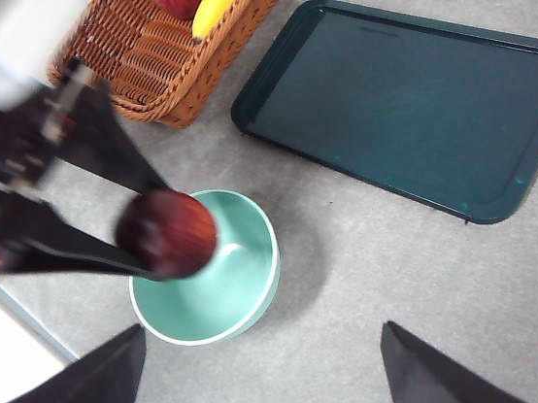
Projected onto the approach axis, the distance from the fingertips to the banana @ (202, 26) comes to 365 mm.
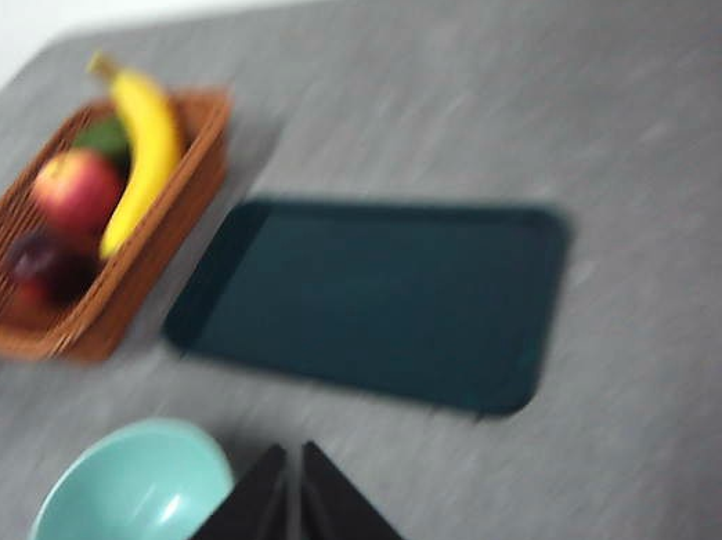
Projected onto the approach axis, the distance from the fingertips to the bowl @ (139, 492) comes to 201 mm.
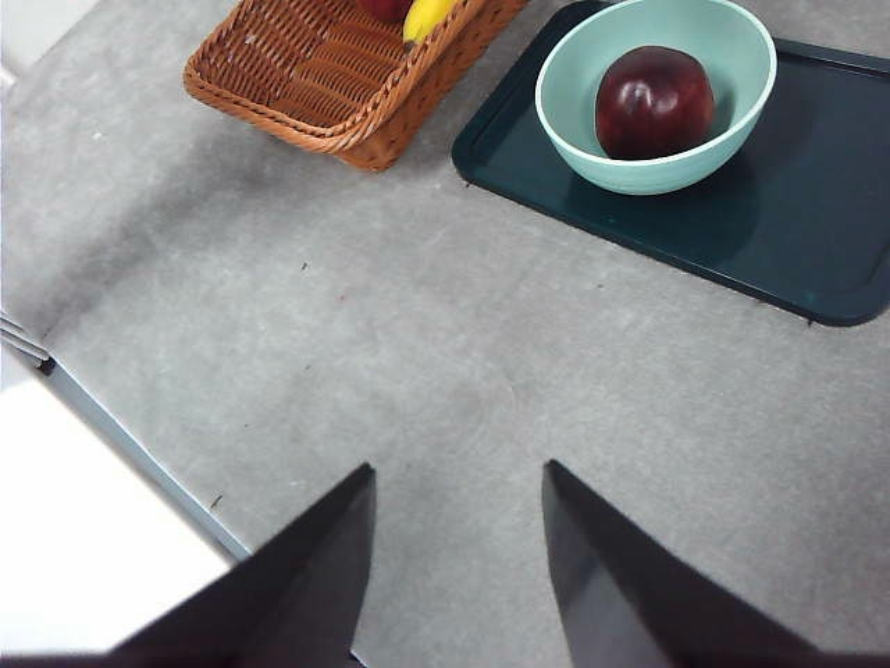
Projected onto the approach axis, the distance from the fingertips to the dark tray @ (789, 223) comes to 219 mm.
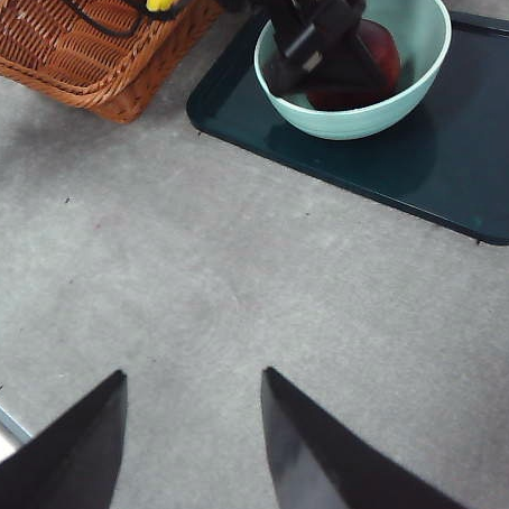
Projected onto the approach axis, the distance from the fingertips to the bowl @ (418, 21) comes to 255 mm.
